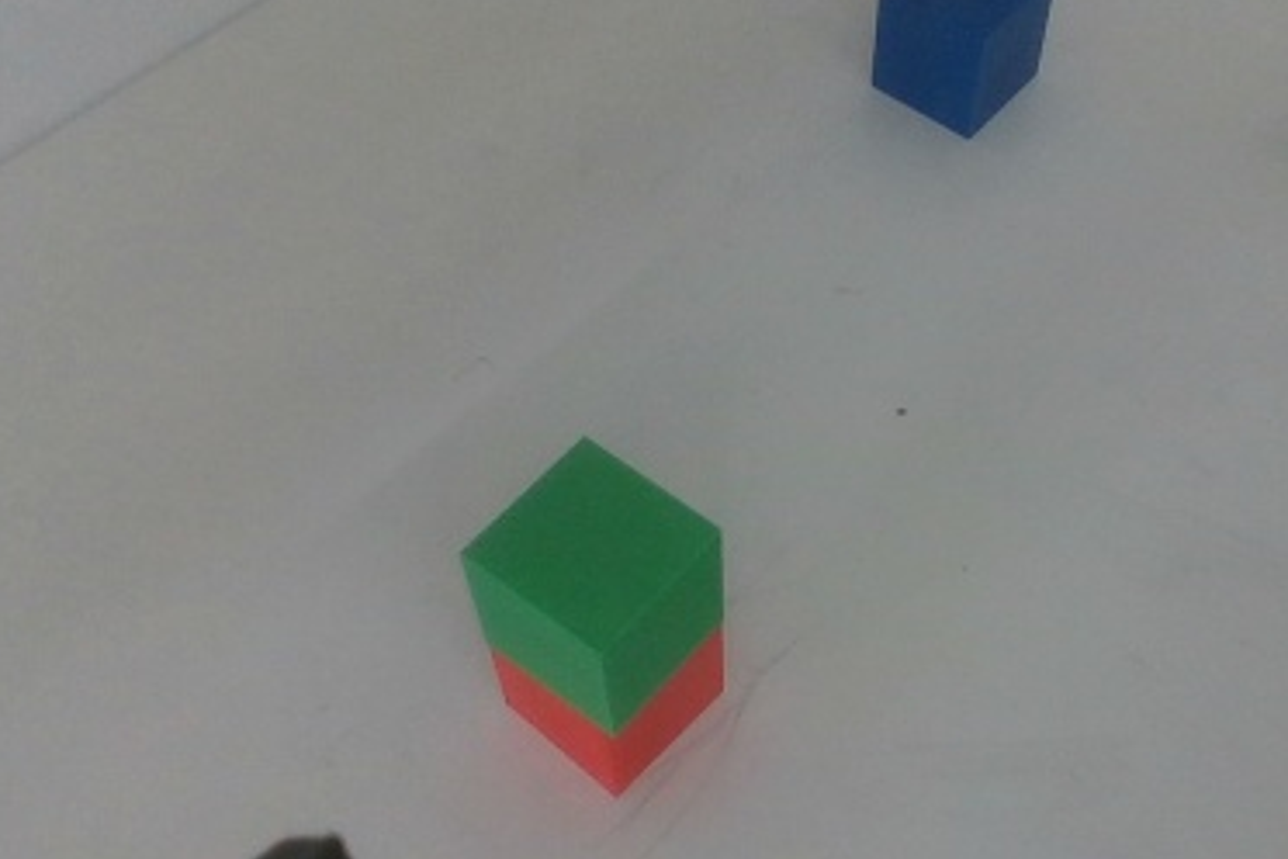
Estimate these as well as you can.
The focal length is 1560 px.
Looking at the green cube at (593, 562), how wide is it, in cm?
6.8 centimetres
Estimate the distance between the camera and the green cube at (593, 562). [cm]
41.8 centimetres
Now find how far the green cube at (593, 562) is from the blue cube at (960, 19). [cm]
31.0 centimetres
